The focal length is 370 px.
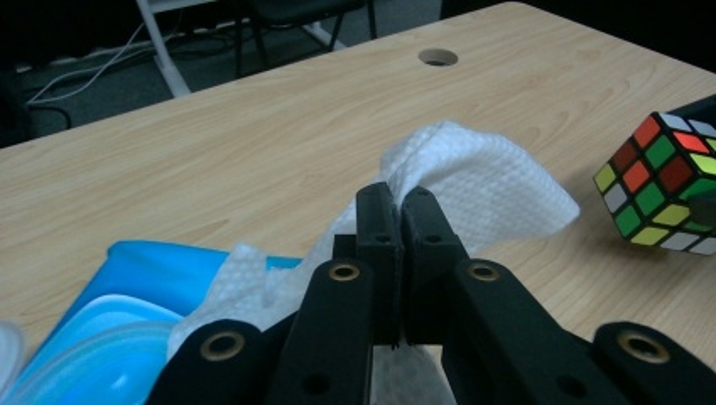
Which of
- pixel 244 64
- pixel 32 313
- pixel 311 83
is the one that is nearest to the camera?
pixel 32 313

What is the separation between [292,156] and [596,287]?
0.826 ft

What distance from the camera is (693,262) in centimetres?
25.2

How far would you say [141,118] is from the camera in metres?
0.365

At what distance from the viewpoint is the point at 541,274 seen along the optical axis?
0.805 ft

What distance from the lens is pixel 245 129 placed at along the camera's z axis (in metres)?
0.355

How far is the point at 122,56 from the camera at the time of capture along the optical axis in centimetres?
164.5

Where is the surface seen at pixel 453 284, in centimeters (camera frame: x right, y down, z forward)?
(1.8, 1.6, 7.1)

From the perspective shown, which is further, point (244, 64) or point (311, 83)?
point (244, 64)

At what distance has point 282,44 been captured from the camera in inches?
69.42

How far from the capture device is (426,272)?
77 millimetres

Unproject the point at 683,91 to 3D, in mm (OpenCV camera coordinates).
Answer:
(364, -124, 407)

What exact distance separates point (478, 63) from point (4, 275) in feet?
1.603

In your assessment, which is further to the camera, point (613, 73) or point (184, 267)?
point (613, 73)

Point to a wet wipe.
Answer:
[488, 181]

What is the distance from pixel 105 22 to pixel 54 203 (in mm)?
1754

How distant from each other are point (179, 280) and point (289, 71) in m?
0.328

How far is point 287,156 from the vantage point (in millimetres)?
327
